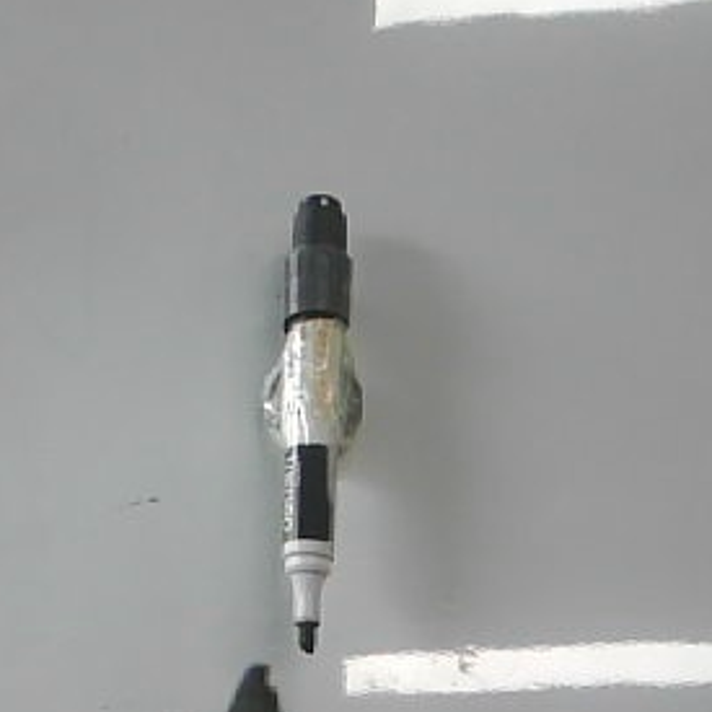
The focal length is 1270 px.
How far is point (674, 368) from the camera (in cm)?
38.5
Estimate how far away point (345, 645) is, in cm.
37.1
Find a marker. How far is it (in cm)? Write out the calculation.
Pixel: (311, 392)
Endpoints: (313, 198), (313, 651)
Span in pixels = 651 - 198 = 453 px
True span ≈ 13.5 cm
Distance from the camera = focal length · true span / span in pixels = 1270 · 13.5 / 453 = 37.8 cm
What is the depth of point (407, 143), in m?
0.404
